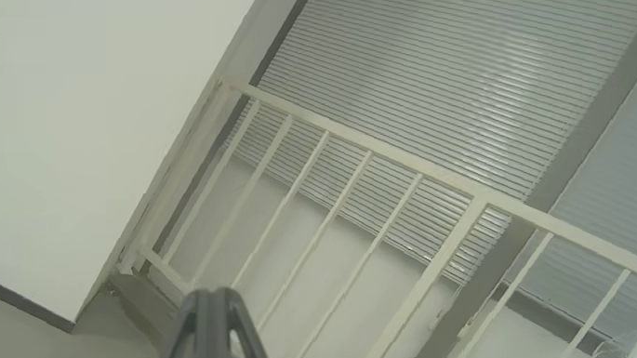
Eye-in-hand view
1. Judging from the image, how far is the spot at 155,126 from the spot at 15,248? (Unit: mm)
about 495 millimetres
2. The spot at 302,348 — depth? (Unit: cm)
about 122.0 centimetres
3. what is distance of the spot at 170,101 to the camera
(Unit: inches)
about 44.5 inches
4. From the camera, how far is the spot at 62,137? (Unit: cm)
about 106.9 centimetres
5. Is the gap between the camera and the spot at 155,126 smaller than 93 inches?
yes
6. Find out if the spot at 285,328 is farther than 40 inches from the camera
yes
